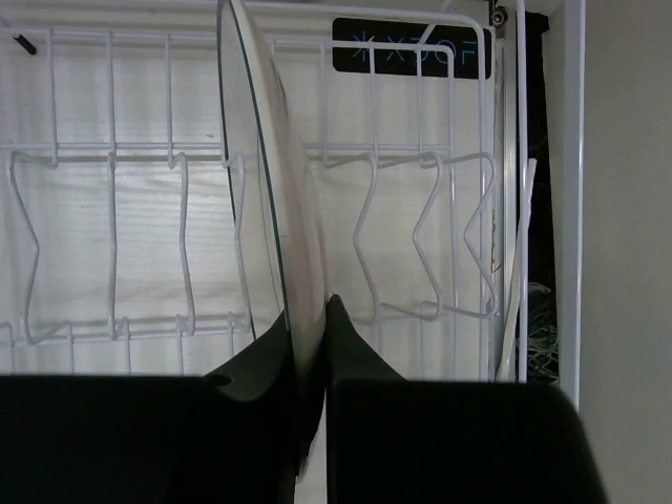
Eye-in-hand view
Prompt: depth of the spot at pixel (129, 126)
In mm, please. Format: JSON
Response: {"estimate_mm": 253}

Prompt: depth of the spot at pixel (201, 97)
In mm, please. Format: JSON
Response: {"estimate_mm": 258}

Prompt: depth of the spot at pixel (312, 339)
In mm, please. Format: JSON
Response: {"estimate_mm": 106}

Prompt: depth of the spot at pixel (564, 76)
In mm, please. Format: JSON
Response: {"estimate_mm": 296}

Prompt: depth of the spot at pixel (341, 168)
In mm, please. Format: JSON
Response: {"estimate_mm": 274}

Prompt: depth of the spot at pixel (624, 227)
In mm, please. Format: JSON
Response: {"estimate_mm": 270}

